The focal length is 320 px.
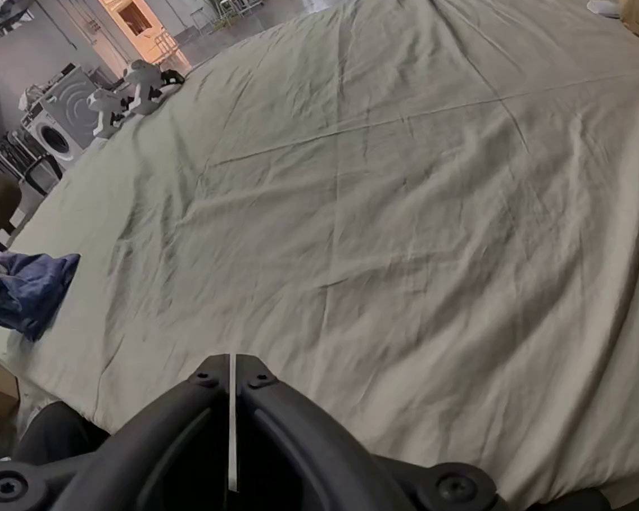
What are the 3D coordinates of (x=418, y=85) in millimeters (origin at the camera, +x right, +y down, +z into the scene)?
(142, -214, 374)

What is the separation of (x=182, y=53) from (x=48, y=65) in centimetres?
350.7

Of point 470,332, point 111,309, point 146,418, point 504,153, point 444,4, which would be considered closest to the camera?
point 146,418

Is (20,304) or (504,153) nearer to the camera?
(504,153)

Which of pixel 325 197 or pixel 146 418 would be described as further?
pixel 325 197

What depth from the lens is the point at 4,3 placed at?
272.4 centimetres

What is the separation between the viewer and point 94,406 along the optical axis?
0.245 metres

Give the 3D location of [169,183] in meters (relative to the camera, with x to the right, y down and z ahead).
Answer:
(-0.236, -0.115, 0.460)

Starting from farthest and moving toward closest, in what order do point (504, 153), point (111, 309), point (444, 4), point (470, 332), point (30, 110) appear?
point (30, 110) > point (444, 4) > point (111, 309) > point (504, 153) > point (470, 332)

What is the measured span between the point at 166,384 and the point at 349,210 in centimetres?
22.6

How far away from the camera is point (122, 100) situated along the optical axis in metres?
0.943

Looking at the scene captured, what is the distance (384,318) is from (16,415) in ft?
5.474

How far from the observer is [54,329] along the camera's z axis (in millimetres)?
343

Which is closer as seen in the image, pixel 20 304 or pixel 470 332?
pixel 470 332

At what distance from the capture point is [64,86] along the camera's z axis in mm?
1749

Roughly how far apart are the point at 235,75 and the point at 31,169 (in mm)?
1342

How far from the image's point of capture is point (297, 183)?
34.5 centimetres

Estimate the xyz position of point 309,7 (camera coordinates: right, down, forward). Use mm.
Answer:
(71, -2910, 3063)

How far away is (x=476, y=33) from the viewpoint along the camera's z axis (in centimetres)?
40.5

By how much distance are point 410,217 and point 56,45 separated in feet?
27.408

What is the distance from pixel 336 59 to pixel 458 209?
0.413m

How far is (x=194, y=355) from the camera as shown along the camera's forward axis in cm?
25.5

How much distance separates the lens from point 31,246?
0.600 m
